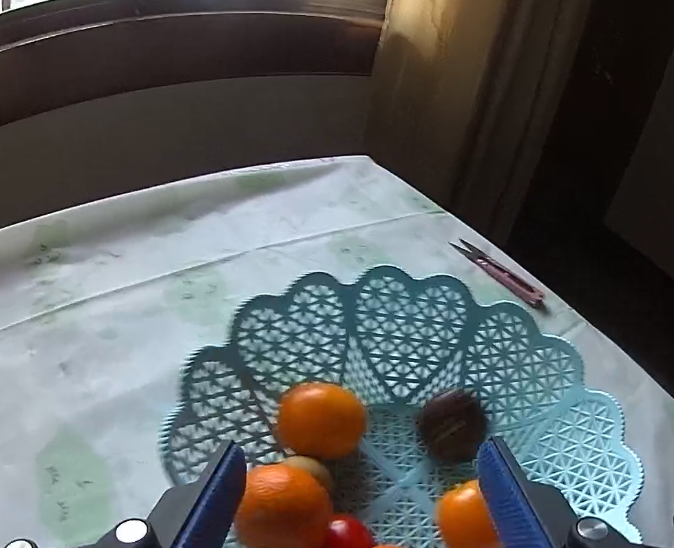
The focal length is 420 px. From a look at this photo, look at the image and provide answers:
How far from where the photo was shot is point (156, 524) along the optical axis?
2.75 inches

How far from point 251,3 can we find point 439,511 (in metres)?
0.807

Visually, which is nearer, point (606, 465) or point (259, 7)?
point (606, 465)

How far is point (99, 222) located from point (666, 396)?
1.669 feet

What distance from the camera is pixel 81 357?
0.748ft

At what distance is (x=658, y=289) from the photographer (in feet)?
5.836

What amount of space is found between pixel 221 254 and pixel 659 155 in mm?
2389

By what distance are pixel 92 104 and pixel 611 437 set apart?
69.9 centimetres

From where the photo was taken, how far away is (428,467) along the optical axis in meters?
0.199

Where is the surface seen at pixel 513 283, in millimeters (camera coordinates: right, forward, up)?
(152, 345, -6)

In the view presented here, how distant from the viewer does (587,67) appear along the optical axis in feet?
3.792

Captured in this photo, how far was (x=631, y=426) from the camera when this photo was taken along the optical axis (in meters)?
0.236

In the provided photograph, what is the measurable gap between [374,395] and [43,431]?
195 mm

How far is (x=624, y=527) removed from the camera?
0.421 ft

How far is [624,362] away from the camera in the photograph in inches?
11.46

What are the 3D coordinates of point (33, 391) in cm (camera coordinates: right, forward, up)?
(-18.6, 20.2, -6.3)

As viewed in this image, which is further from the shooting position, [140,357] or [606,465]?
[140,357]

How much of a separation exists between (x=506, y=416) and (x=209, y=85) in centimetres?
63.3

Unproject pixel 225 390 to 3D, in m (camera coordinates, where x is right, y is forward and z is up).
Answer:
(-0.051, 0.183, -0.051)

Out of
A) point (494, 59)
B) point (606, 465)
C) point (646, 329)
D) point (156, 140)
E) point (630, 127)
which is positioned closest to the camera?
point (606, 465)

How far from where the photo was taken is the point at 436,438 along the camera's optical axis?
205 millimetres

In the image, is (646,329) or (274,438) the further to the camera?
(646,329)

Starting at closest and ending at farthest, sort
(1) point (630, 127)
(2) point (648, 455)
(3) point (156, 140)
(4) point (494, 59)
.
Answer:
(2) point (648, 455), (3) point (156, 140), (4) point (494, 59), (1) point (630, 127)
